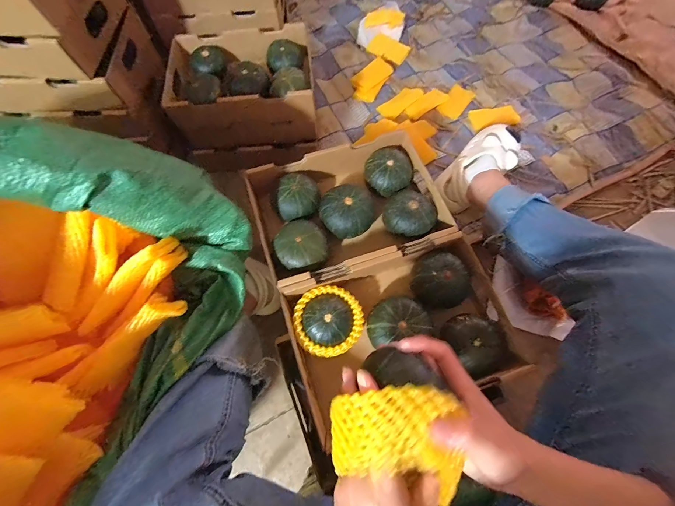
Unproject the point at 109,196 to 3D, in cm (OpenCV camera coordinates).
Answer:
(-22.9, -5.7, 28.9)

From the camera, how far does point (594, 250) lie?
0.40 m

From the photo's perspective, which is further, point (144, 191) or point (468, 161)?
point (468, 161)

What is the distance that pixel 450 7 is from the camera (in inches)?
38.49

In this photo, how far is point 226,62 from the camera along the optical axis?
66.7 cm

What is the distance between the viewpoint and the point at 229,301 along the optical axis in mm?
464

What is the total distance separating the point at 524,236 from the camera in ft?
1.64

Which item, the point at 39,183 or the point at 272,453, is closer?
the point at 39,183

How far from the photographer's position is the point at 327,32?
0.93m

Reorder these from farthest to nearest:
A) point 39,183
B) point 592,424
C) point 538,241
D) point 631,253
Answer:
point 538,241 > point 631,253 > point 592,424 > point 39,183

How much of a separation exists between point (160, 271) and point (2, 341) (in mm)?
185

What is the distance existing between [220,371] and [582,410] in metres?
0.46

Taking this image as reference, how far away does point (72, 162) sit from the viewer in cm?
26.4

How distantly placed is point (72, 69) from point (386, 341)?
69.9cm

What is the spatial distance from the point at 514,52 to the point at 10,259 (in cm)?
122.4

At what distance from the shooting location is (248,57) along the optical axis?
2.188 ft

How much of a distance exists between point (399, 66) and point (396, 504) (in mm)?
1022

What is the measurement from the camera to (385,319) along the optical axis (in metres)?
0.43

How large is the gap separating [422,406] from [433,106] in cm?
81.6

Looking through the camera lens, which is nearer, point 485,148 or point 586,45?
point 485,148

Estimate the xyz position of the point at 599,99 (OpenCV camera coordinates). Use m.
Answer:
(0.748, -0.439, 0.819)

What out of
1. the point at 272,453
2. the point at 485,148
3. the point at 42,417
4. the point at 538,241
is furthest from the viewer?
the point at 485,148

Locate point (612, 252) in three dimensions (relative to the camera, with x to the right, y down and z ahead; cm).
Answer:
(36.9, 0.0, 38.5)
